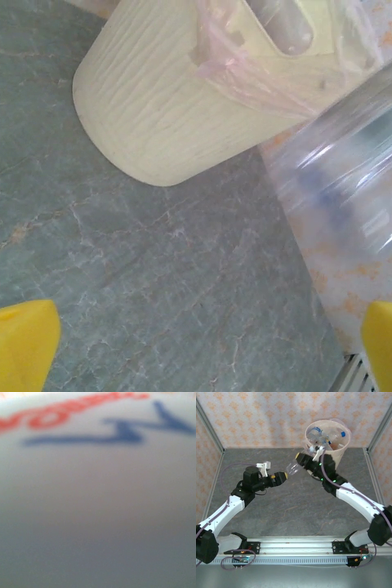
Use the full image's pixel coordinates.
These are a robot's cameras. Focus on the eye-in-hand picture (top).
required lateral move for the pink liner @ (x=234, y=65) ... right
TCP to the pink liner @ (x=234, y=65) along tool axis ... 0.217 metres
